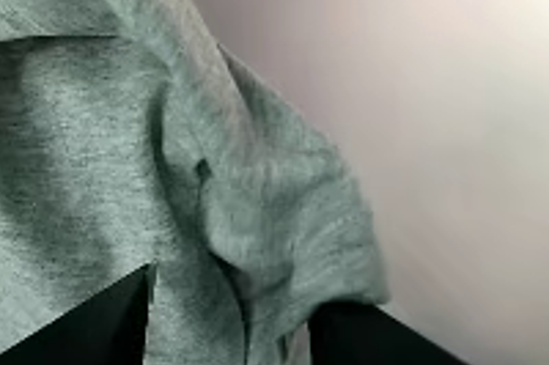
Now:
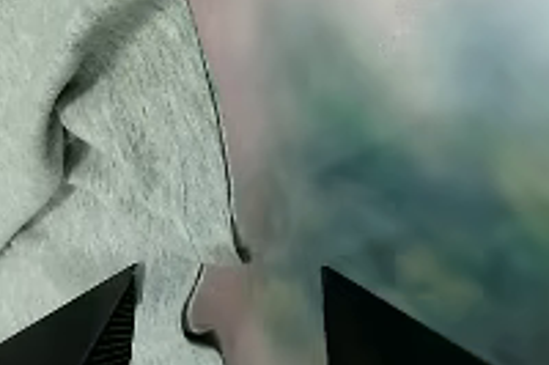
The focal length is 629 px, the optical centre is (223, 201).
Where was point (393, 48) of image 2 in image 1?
out of view
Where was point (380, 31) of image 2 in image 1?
out of view
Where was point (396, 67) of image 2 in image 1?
out of view
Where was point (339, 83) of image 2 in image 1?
out of view
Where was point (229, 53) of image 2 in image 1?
out of view
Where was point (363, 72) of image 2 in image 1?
out of view
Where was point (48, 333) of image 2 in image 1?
on the gripper
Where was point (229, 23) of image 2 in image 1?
out of view
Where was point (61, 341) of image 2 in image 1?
on the gripper
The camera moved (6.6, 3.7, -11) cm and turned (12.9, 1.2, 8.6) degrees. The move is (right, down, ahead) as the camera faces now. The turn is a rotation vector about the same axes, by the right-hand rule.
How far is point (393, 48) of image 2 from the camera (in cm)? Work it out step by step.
In image 1: out of view, so can't triangulate
Depth ~ 15.3 cm
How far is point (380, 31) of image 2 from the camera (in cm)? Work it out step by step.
In image 1: out of view, so can't triangulate
Depth ~ 15.5 cm
